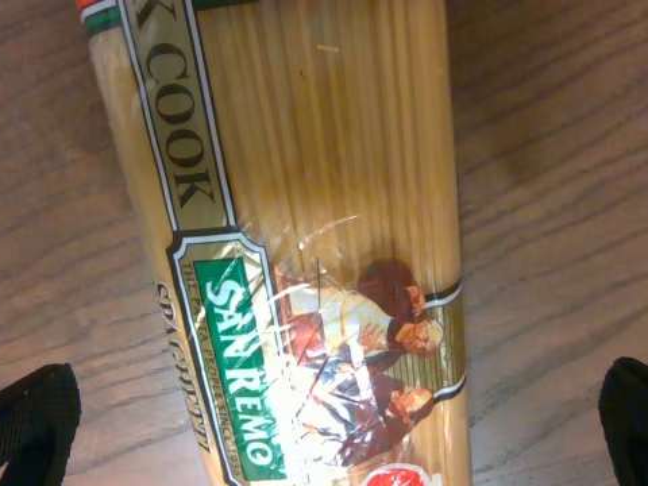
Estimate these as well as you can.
[INFO] the point at (74, 427) vs the point at (555, 371) nearer: The point at (74, 427).
[INFO] point-to-point distance the point at (74, 427)–the point at (353, 350): 6.3 cm.
[INFO] measured depth of the point at (253, 456): 11.4 cm.
[INFO] the point at (647, 316) camera distance: 13.9 cm.
